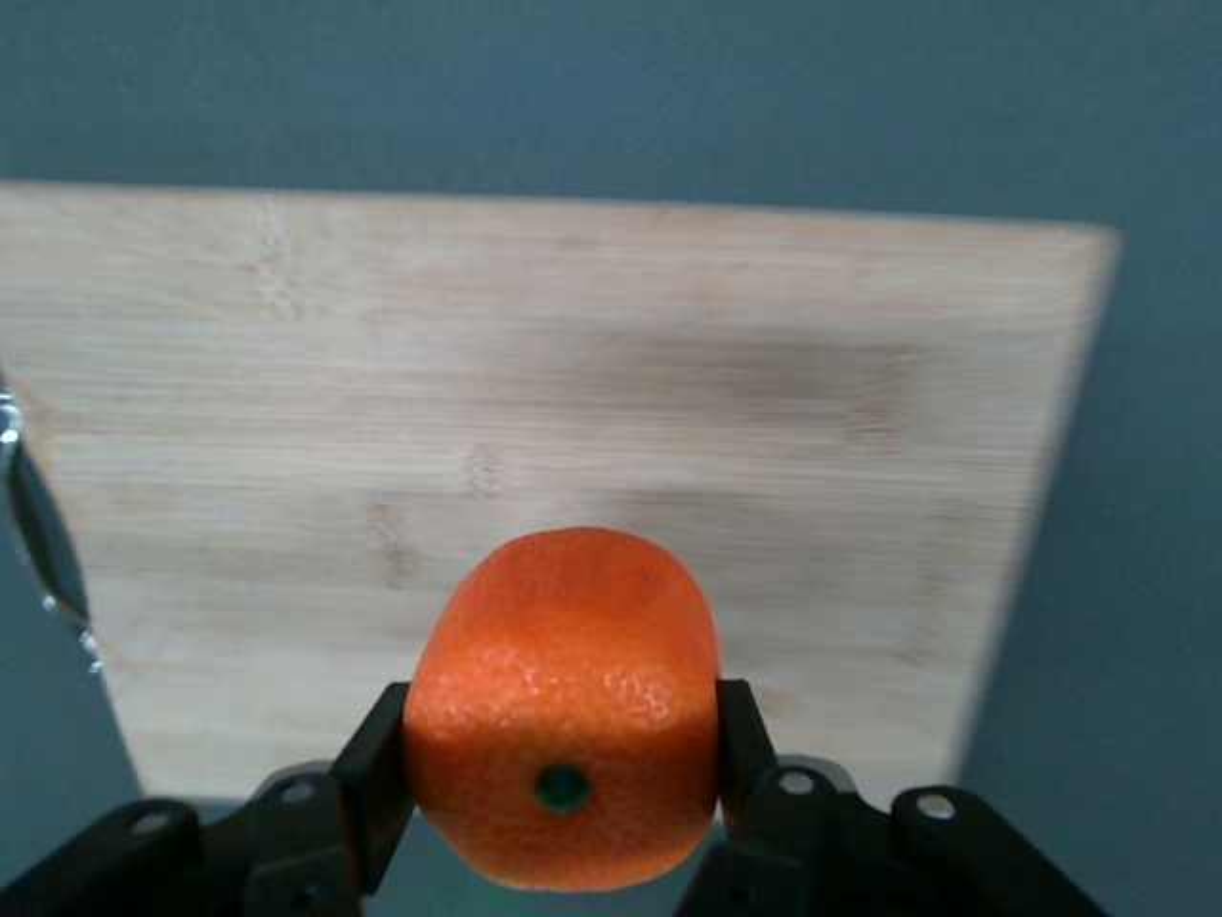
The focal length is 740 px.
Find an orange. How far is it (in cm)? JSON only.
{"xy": [562, 705], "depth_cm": 12.5}
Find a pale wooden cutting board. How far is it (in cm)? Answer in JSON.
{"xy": [298, 402], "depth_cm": 23.1}
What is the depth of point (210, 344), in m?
0.224
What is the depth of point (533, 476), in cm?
24.0
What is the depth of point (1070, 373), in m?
0.223
